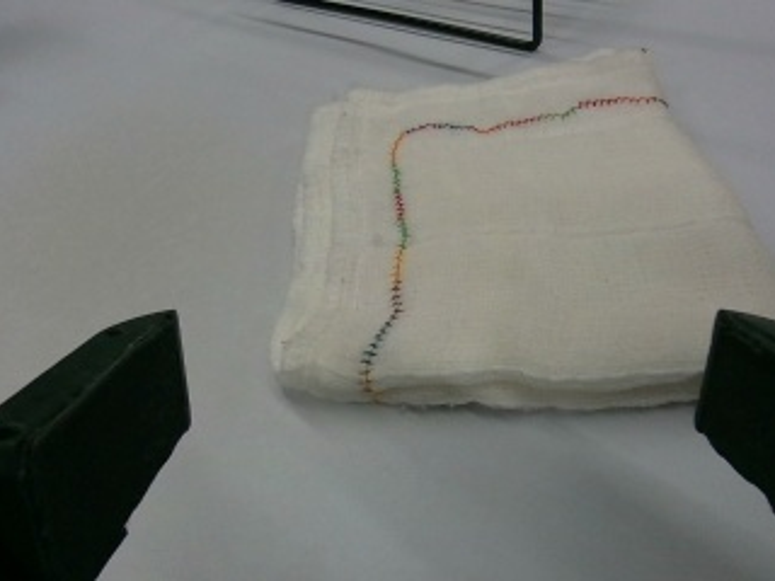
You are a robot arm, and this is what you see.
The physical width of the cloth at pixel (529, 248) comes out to 0.145m.
